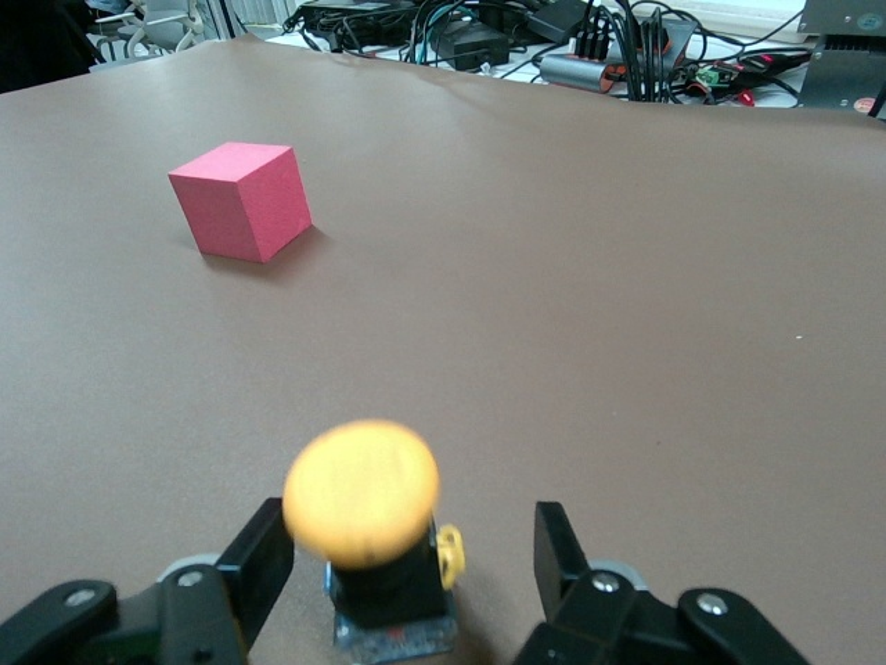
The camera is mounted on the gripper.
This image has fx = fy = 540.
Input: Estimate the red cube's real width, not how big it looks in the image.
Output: That'd be about 82mm.
